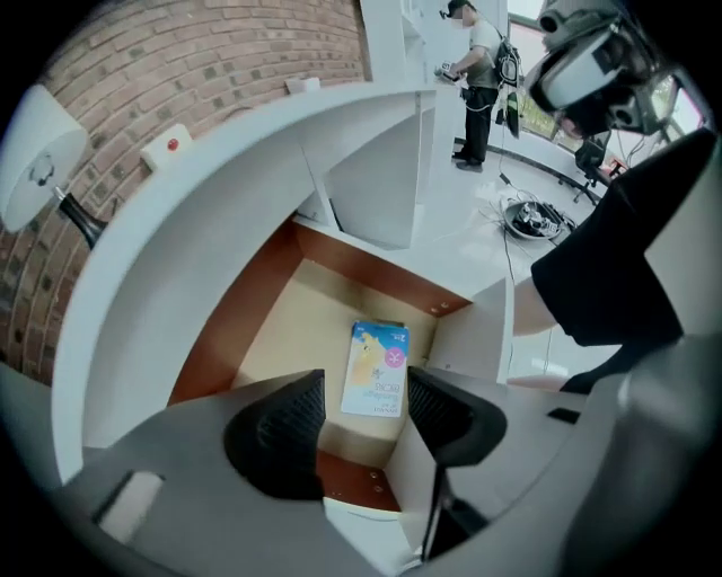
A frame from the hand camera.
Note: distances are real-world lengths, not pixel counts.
Measured point to point, pixel 288,136 and pixel 285,191 are 5 centimetres apart.
The distance from the camera to the open drawer @ 271,327 is 25 centimetres.
Between pixel 285,191 and the small packet @ 378,370, the one that lies farther from the camera is the small packet @ 378,370.
Of pixel 469,305 and pixel 281,282, the one with the larger depth is pixel 281,282.
Straight-line distance, the small packet @ 378,370 to the open drawer @ 271,327: 18 centimetres.
The range from the camera to pixel 260,354 is 23 centimetres.
The range from the camera to pixel 496,323 is 14 centimetres.
